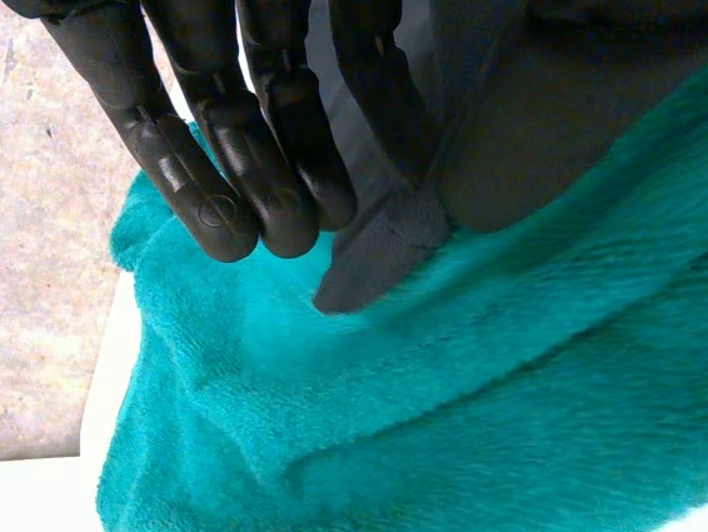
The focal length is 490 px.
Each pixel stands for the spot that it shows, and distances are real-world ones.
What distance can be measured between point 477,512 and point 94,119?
522 millimetres

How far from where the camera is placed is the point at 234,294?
238 millimetres

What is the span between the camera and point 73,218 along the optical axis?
1.688 ft

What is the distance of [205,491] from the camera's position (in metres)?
0.223

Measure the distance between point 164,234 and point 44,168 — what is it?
0.971 feet

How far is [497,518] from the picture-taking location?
0.416ft

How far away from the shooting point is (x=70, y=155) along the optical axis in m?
0.495

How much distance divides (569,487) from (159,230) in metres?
0.252

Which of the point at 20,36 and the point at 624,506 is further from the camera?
the point at 20,36

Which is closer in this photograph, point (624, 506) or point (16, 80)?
point (624, 506)

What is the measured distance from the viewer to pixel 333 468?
0.561 feet

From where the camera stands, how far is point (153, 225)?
306 mm

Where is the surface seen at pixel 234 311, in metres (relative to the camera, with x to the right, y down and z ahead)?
(-0.057, 0.021, 0.232)

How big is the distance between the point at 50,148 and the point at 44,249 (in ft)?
0.348

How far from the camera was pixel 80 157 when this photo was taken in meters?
0.501

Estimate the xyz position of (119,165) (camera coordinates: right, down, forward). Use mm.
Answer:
(-254, -109, 525)

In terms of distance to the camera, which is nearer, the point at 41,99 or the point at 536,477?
the point at 536,477
